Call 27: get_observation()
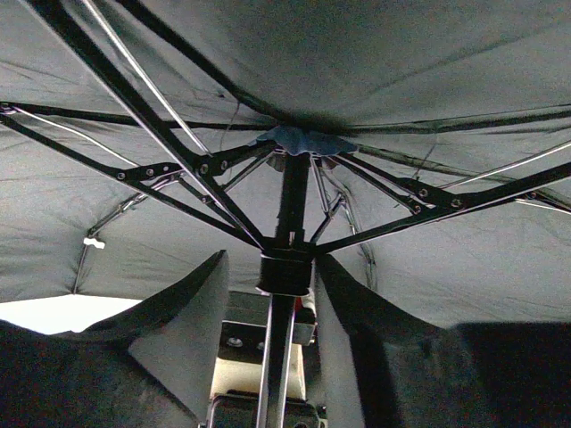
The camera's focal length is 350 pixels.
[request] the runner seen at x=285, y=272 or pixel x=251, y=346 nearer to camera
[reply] the runner seen at x=285, y=272
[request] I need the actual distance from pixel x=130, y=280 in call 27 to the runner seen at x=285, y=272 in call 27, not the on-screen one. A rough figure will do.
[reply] 10 inches
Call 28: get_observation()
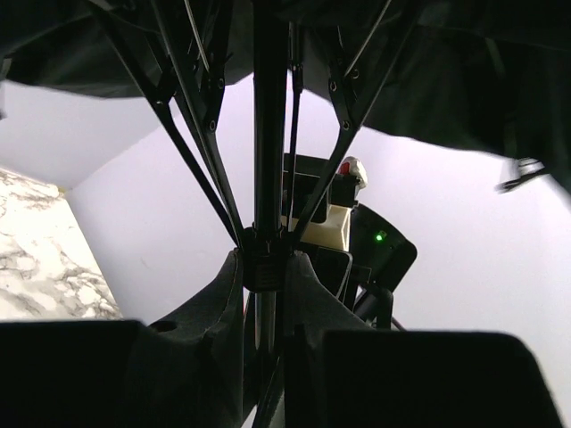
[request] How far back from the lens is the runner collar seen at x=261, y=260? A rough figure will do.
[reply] 5 inches
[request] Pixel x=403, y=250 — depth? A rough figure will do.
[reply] 10 inches
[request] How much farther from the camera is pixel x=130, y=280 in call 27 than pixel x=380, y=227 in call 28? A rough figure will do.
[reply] 3 inches
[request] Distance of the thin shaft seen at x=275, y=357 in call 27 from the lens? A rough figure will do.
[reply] 5 inches
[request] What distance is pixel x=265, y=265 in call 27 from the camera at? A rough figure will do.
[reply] 5 inches
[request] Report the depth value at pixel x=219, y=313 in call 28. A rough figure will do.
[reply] 3 inches
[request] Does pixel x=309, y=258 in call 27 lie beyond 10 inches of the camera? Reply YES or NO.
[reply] NO
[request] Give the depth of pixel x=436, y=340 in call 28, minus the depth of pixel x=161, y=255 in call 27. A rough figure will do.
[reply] -11 inches
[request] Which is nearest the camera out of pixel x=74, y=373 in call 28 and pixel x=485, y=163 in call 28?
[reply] pixel x=74, y=373 in call 28
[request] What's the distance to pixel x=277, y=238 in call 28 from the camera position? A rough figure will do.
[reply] 5 inches
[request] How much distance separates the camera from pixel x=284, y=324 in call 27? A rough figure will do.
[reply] 5 inches
